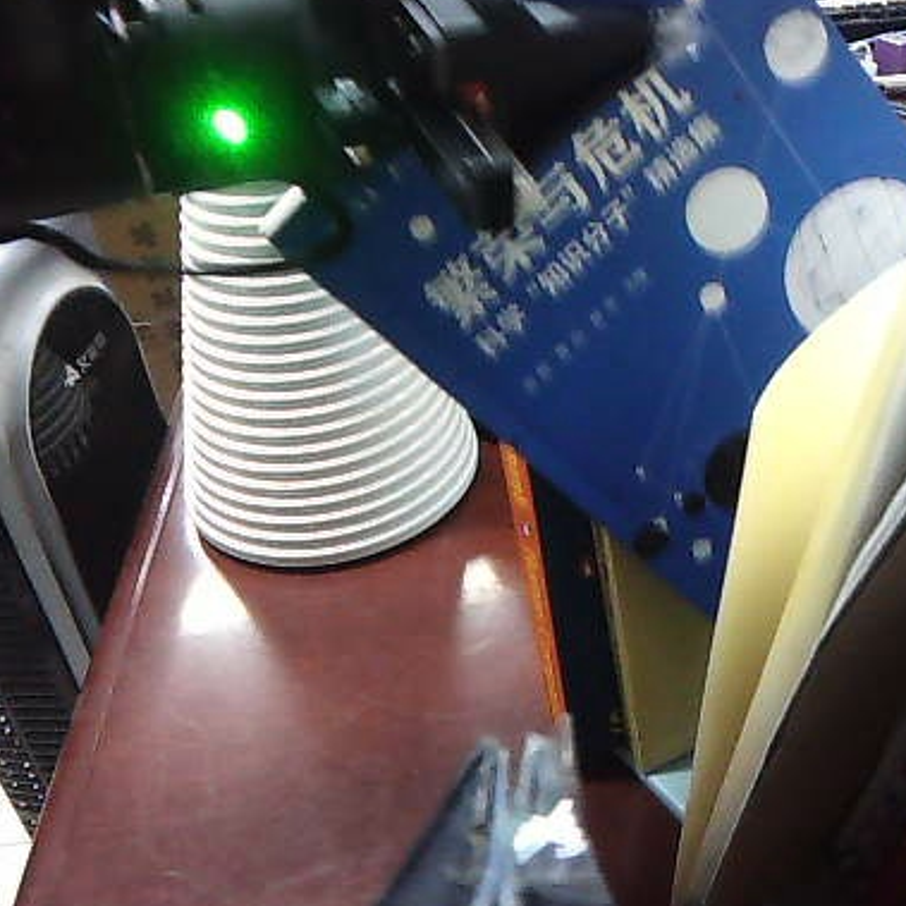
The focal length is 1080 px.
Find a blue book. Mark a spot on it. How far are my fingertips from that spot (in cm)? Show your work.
Where the fingertips would meet: pixel (502, 768), depth ~ 9.6 cm
Blue book: pixel (747, 182), depth ~ 33.6 cm
Ahead = object depth - fingertip depth = 33.6 - 9.6 = 24.0 cm
Right of the fingertips ~ 5.3 cm
Down from the fingertips ~ -8.8 cm
Total distance = sqrt(ahead**2 + right**2 + down**2) = sqrt(24.0**2 + 5.3**2 + (-8.8)**2) = 26.1 cm
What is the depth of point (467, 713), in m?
0.508
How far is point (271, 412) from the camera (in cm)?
56.0
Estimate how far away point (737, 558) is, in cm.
27.5
